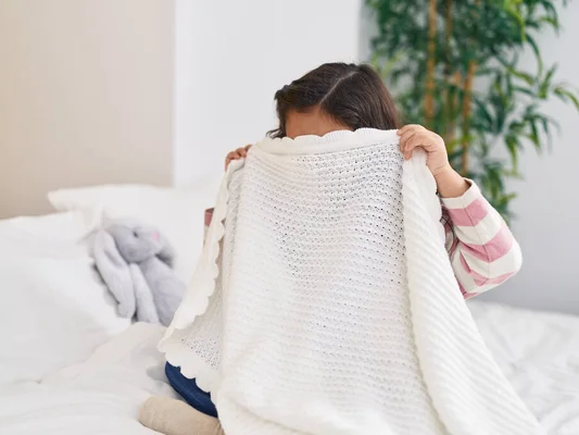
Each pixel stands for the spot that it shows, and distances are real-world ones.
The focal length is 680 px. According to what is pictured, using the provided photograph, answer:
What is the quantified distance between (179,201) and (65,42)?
66 centimetres

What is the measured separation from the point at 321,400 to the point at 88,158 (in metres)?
1.41

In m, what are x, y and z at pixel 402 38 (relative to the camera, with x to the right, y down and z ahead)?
(0.47, -0.75, 2.87)

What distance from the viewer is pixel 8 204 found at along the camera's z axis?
2242 millimetres

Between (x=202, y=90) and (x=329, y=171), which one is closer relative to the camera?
(x=329, y=171)

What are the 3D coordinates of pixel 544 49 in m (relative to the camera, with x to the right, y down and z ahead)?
(1.00, -0.65, 2.68)

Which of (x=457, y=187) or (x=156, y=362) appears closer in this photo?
(x=457, y=187)

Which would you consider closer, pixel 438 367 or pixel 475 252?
pixel 438 367

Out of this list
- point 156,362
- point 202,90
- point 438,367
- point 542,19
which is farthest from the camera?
point 542,19

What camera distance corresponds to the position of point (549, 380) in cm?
144

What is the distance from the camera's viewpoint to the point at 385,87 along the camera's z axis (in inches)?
46.2

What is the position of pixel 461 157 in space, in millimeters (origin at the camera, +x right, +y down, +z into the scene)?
(702, -247, 2806)

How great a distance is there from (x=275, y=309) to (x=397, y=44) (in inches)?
80.2

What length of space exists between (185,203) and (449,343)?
1048mm

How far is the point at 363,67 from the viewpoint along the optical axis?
1180 mm

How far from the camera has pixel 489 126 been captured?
8.77 ft

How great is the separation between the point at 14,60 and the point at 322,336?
162 centimetres

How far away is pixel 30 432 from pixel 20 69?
4.93ft

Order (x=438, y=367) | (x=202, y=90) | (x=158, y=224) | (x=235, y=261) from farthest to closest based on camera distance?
(x=202, y=90)
(x=158, y=224)
(x=235, y=261)
(x=438, y=367)

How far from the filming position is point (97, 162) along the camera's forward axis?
207 centimetres

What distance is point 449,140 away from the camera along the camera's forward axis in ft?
8.97

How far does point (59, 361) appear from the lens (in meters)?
1.29

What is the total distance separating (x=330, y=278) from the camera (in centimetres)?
99
